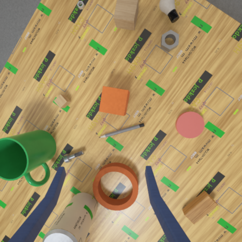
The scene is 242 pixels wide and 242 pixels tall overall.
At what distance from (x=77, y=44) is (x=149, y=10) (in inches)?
6.52

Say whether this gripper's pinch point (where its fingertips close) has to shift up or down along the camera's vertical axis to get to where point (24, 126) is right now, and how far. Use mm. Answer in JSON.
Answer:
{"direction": "up", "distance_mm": 27}

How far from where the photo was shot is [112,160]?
36.8 centimetres

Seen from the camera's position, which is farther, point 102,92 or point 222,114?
point 222,114

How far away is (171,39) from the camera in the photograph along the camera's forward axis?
0.33 m

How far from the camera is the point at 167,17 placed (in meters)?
0.33

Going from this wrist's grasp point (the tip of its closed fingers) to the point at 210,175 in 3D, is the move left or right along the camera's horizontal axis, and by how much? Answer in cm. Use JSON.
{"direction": "right", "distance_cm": 20.3}

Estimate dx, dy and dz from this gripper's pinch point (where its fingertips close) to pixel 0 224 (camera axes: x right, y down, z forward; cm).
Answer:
(-29.8, 22.6, 28.7)

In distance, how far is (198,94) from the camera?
0.33 metres

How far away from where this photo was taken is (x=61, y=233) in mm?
262

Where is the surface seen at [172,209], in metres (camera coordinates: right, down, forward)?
(0.116, 0.197, 0.362)

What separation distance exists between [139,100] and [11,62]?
30.9 centimetres

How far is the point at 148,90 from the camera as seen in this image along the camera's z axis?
345 millimetres

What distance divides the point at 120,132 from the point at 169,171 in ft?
0.45

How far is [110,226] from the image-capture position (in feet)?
1.25

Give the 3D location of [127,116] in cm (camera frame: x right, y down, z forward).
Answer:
(1.4, -0.9, 35.5)

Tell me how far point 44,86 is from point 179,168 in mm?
354

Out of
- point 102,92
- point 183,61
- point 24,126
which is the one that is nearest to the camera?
point 102,92

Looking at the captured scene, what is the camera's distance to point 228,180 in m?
0.34

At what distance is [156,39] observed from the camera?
334mm

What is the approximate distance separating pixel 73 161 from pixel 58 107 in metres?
0.13

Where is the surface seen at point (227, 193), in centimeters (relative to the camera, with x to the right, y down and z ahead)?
(22.7, 15.5, 34.5)

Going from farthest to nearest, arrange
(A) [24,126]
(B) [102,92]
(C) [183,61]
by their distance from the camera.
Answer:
(A) [24,126]
(C) [183,61]
(B) [102,92]

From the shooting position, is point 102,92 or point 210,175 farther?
point 210,175

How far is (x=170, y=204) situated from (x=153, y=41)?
0.35 m

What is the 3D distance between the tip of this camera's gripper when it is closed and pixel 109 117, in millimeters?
235
